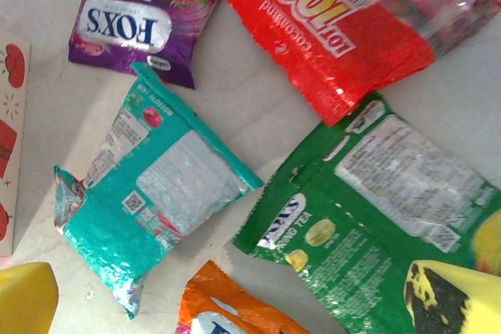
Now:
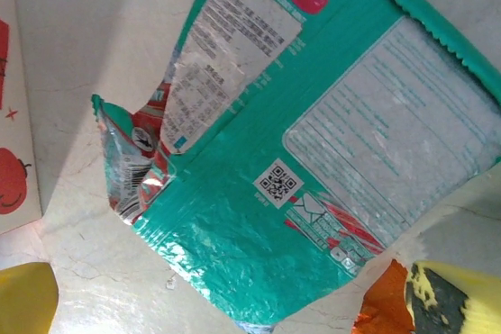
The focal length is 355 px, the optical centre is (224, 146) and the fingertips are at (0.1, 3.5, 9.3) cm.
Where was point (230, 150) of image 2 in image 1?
[112, 186]
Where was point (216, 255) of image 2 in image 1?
[102, 242]
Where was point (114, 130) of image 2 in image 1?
[63, 183]
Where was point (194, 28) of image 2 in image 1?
[107, 133]
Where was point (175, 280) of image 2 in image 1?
[92, 292]
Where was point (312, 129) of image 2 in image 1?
[150, 176]
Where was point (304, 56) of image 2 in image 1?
[149, 144]
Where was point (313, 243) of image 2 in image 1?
[148, 232]
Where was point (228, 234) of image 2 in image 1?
[108, 229]
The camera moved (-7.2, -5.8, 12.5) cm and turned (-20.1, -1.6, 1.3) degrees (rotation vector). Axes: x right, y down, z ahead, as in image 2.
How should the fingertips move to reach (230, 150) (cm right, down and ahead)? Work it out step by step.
In image 1: (112, 186)
Lens distortion: small
With the camera's turn undone = (112, 186) rotated by (20.1, 1.6, -1.3) degrees = (120, 62)
Parallax in x = 120 − 230 = -110 px
Pixels from centre = 120 − 224 = -104 px
Depth = (focal length × move right − pixels from centre × move ahead) ÷ parallax = (355 × (-7.2) − (-104) × 12.5) ÷ (-110) = (-2556 − (-1300)) ÷ (-110) = -1256 ÷ (-110) = 11.4 cm
Right of the camera = (x − centre x) × depth ÷ focal length = (230 − 224) × 11.4 ÷ 355 = 0.2 cm
Down from the camera = (y − centre y) × depth ÷ focal length = (150 − 146) × 11.4 ÷ 355 = 0.1 cm
From the fingertips = (right, down, depth) − fingertips = (0.2, 0.1, 11.4) − (0.1, 3.5, 9.3) = (0.1, -3.4, 2.1) cm
Is that point where the fingertips would close? no
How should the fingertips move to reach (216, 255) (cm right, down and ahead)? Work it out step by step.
In image 1: (102, 242)
Lens distortion: small
With the camera's turn undone = (102, 242) rotated by (20.1, 1.6, -1.3) degrees = (117, 117)
Parallax in y = 117 − 255 = -138 px
Pixels from centre = 117 − 146 = -29 px
Depth = (focal length × move down − pixels from centre × move ahead) ÷ parallax = (355 × (-5.8) − (-29) × 12.5) ÷ (-138) = (-2059 − (-362.5)) ÷ (-138) = -1696.5 ÷ (-138) = 12.3 cm
Right of the camera = (x − centre x) × depth ÷ focal length = (216 − 224) × 12.3 ÷ 355 = -0.3 cm
Down from the camera = (y − centre y) × depth ÷ focal length = (255 − 146) × 12.3 ÷ 355 = 3.8 cm
From the fingertips = (right, down, depth) − fingertips = (-0.3, 3.8, 12.3) − (0.1, 3.5, 9.3) = (-0.4, 0.3, 3.0) cm
Is that point where the fingertips would close? no
